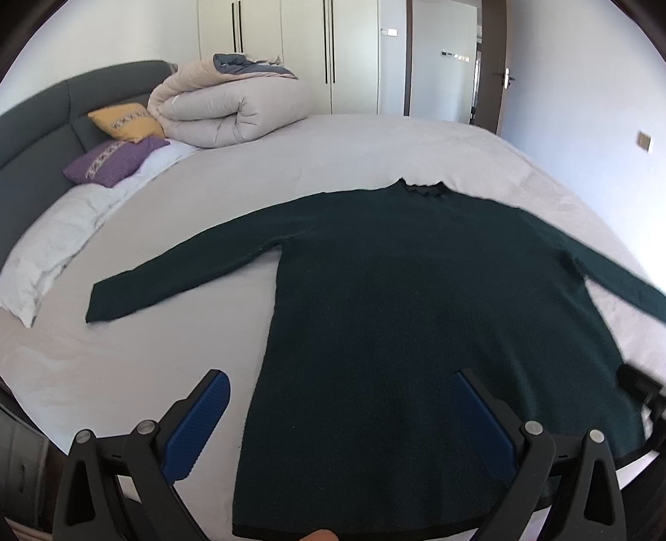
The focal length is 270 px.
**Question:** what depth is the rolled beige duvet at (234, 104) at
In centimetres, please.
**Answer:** 91.0

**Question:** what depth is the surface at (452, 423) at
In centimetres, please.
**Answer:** 19.0

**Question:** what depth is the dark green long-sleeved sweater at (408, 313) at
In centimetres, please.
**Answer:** 29.0

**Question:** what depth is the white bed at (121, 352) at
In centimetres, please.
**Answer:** 26.9

